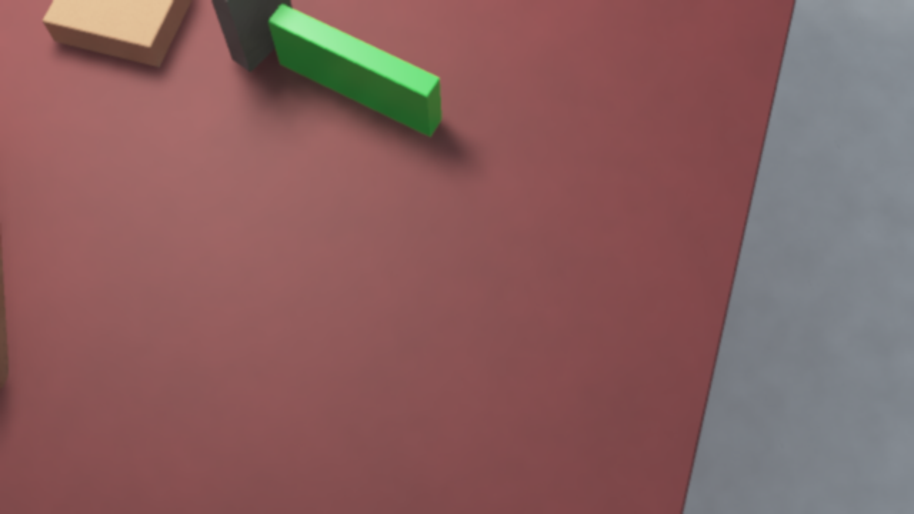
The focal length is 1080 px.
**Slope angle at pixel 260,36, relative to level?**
approx. 90°

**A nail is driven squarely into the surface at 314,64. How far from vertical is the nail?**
approx. 90°

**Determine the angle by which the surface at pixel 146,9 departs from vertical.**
approx. 90°

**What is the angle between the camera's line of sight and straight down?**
approx. 25°

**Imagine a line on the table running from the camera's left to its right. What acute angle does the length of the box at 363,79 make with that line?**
approx. 30°

